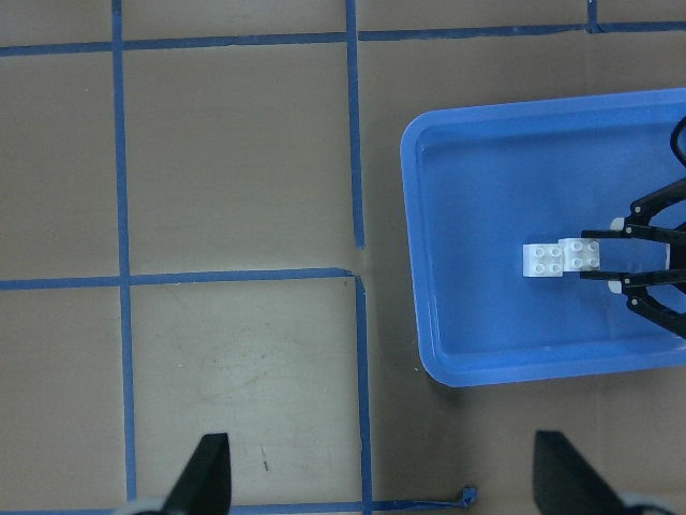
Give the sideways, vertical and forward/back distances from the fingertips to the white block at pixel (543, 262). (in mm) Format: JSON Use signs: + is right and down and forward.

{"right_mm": 179, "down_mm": -18, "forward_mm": 332}

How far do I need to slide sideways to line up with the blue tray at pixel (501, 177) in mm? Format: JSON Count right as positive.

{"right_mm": 143}

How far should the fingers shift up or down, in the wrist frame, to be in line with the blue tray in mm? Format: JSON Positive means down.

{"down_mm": -101}

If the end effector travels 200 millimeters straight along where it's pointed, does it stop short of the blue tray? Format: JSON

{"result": true}

